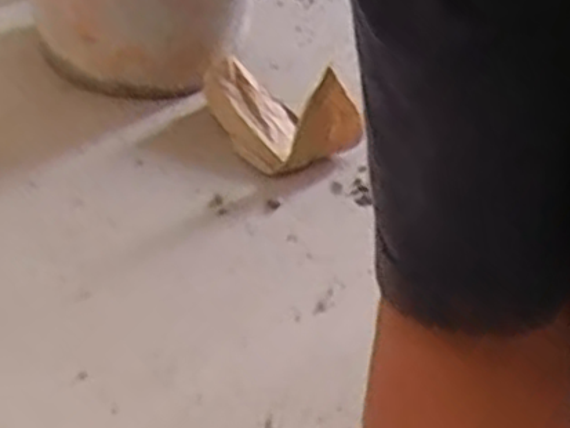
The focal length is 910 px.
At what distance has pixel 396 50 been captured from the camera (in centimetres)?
28.4

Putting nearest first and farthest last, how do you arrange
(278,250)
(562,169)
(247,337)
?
1. (562,169)
2. (247,337)
3. (278,250)

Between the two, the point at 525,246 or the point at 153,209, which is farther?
the point at 153,209

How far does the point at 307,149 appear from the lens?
752mm

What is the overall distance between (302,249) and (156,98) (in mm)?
219

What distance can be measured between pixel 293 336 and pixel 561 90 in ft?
1.250

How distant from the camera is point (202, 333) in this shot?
2.018ft

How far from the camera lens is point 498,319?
0.289 metres

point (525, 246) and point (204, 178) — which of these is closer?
point (525, 246)

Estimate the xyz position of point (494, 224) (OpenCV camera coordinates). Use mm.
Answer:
(66, 3, 284)

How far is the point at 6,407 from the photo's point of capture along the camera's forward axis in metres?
0.560

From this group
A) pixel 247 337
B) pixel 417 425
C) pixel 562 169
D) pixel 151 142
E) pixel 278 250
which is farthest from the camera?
pixel 151 142

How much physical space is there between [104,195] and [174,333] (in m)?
0.153

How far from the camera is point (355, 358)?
23.64 inches

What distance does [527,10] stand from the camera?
0.840 feet

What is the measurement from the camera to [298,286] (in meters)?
0.652

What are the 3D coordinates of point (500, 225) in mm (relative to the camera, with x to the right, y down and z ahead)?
(68, 4, 283)

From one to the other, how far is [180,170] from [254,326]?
0.178 metres

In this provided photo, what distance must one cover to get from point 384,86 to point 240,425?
1.032 ft

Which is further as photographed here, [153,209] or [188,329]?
[153,209]

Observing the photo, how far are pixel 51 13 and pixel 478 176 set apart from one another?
586 mm

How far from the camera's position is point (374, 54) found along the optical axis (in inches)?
11.59

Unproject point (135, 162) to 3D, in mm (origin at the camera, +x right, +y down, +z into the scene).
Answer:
(-121, -42, 749)
